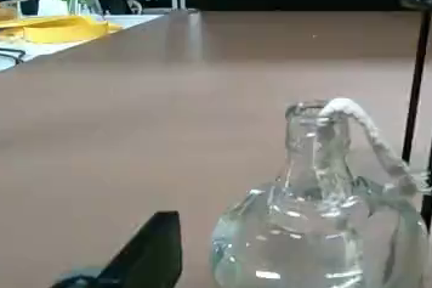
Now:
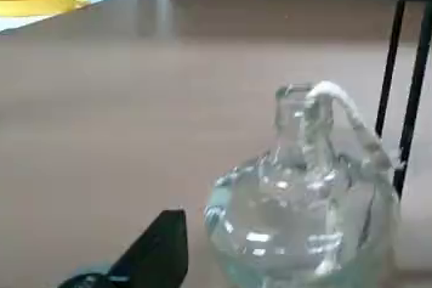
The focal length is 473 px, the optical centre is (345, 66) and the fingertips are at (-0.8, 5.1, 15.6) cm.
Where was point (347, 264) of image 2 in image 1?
out of view
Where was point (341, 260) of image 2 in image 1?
out of view
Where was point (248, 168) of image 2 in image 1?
[258, 194]
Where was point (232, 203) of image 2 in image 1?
[239, 235]
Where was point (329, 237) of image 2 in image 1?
[348, 274]
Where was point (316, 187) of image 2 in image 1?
[332, 216]
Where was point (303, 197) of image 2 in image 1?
[318, 228]
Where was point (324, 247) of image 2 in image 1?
[343, 285]
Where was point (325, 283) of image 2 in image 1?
out of view
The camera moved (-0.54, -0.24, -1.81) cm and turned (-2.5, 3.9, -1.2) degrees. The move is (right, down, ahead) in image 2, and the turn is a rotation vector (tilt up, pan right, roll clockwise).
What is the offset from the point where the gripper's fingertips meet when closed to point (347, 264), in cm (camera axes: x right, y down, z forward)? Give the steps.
Same point in image 1: out of view, so can't triangulate
Depth ~ 16.8 cm
Right of the camera = (x - centre x) * depth / focal length = (347 - 345) * 16.8 / 473 = 0.1 cm
Down from the camera = (y - centre y) * depth / focal length = (264 - 66) * 16.8 / 473 = 7.0 cm
From the fingertips = (right, down, depth) - fingertips = (0.1, 7.0, 16.8) - (-0.8, 5.1, 15.6) = (0.9, 1.9, 1.2) cm
Is that point where the fingertips would close? no
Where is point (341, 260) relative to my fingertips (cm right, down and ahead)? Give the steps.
Same point in image 1: out of view, so can't triangulate
Depth ~ 16.7 cm
Right of the camera = (x - centre x) * depth / focal length = (341 - 345) * 16.7 / 473 = -0.1 cm
Down from the camera = (y - centre y) * depth / focal length = (260 - 66) * 16.7 / 473 = 6.8 cm
From the fingertips = (right, down, depth) - fingertips = (-0.1, 6.8, 16.7) - (-0.8, 5.1, 15.6) = (0.7, 1.7, 1.1) cm
Is that point where the fingertips would close? no
